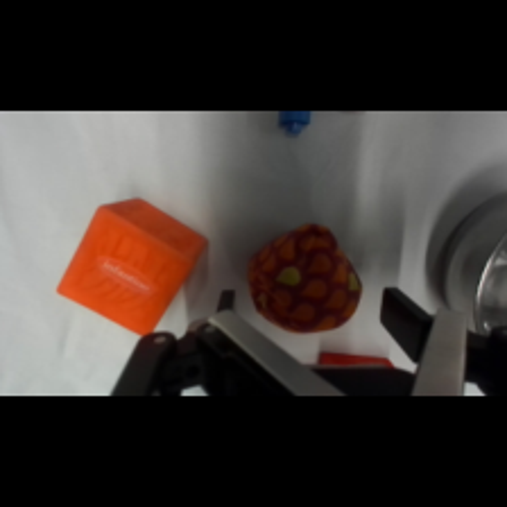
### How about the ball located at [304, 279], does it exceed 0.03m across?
Yes

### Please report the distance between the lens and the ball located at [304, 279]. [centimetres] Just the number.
15.1

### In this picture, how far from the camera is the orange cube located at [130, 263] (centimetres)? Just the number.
14.3

